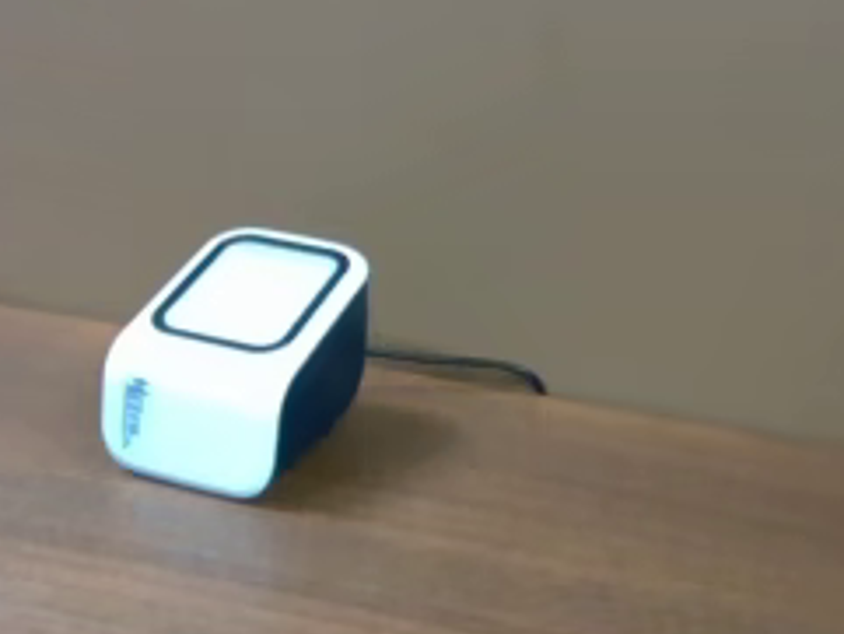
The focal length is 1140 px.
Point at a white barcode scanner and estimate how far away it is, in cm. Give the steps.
Location: (236, 359)
Opposite edges: (124, 330), (355, 388)
Size in pixels = √((355 − 124)² + (388 − 330)²) = 238 px
Real size ≈ 10.9 cm
Depth = focal length × real size / size in pixels = 1140 × 10.9 / 238 = 52.2 cm
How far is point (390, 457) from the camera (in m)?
0.560
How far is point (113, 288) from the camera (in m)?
0.682
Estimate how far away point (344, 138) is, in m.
0.615
